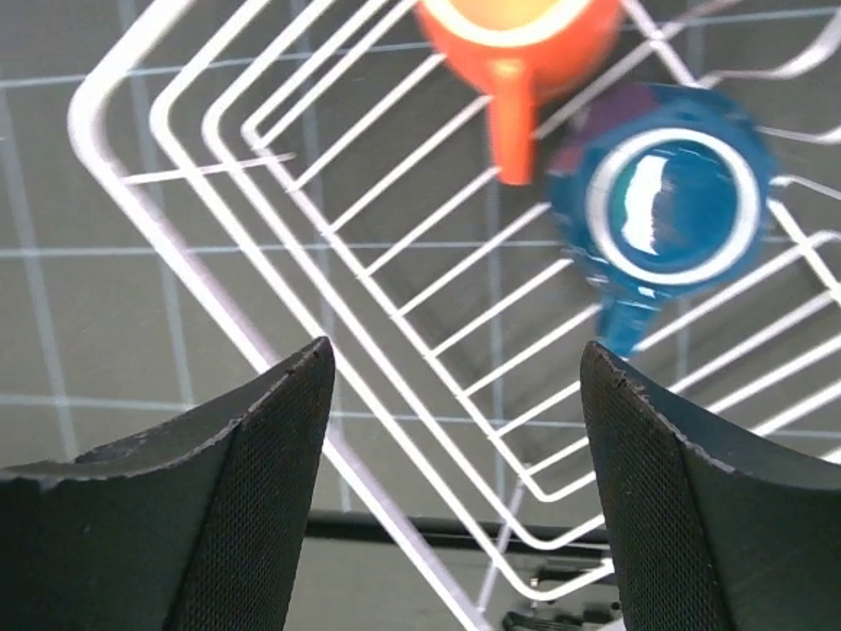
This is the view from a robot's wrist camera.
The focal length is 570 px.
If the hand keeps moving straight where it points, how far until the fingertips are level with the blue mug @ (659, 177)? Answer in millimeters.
roughly 50 millimeters
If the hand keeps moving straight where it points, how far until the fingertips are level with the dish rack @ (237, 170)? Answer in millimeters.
roughly 185 millimeters
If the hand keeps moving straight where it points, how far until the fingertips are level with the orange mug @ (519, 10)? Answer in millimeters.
roughly 91 millimeters
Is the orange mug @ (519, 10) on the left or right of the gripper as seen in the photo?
right
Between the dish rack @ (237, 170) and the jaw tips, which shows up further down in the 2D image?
the jaw tips
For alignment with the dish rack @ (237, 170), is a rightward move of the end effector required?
no
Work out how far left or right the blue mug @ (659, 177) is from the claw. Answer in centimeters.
right 6.0 centimeters
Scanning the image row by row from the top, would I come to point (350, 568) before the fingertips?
no
